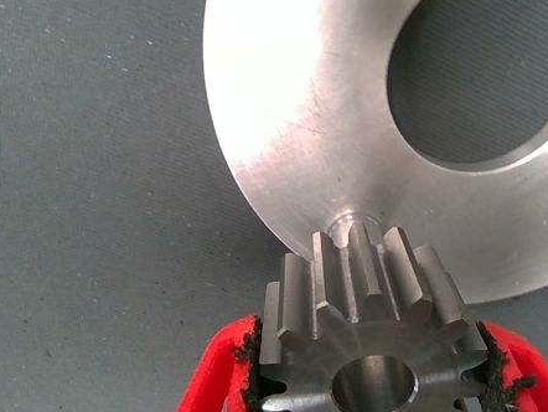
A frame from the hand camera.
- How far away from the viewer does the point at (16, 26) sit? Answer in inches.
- 5 in
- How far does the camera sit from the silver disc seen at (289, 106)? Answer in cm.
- 12 cm
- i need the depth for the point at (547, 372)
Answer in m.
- 0.07 m
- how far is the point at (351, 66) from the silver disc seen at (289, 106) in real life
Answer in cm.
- 2 cm
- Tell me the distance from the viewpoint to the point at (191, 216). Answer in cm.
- 14 cm
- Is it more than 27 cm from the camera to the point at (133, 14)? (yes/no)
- No
